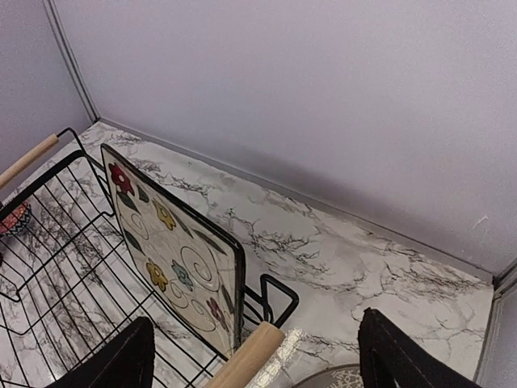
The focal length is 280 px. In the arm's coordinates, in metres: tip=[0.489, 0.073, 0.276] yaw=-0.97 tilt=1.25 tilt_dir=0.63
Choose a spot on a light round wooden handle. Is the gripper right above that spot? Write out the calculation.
Light round wooden handle: at (254, 353)
Where the gripper would land: (264, 363)
Offset right in the image ≈ -0.006 m
Offset up in the image ≈ 0.005 m
Image right, in the arm's axes = (cos(yaw), sin(yaw)) = (cos(-0.97), sin(-0.97)) = (0.565, -0.825)
Image up, in the arm's axes = (-sin(yaw), cos(yaw)) = (0.825, 0.565)
Move = offset right × image right + offset up × image up = -0.006 × (0.565, -0.825) + 0.005 × (0.825, 0.565) = (0.001, 0.008) m
Goal = tip + move = (0.489, 0.073) + (0.001, 0.008) = (0.490, 0.081) m
Distance to move = √(0.001² + 0.008²) = 0.008 m
Lined up (within 0.02 m)? 0.008 < 0.02, so yes
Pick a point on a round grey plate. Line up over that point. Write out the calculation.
Round grey plate: at (345, 376)
Where the gripper would land: (264, 363)
Offset right in the image ≈ 0.084 m
Offset up in the image ≈ 0.006 m, after correcting for the viewing angle (in raw pixels, the point is below the landing spot)
Image right, in the arm's axes = (cos(yaw), sin(yaw)) = (cos(-0.97), sin(-0.97)) = (0.565, -0.825)
Image up, in the arm's axes = (-sin(yaw), cos(yaw)) = (0.825, 0.565)
Move = offset right × image right + offset up × image up = 0.084 × (0.565, -0.825) + 0.006 × (0.825, 0.565) = (0.052, -0.066) m
Goal = tip + move = (0.489, 0.073) + (0.052, -0.066) = (0.541, 0.007) m
Distance to move = √(0.052² + (-0.066)²) = 0.084 m
Lined up to begin with (within 0.02 m)? 0.084 ≥ 0.02, so no
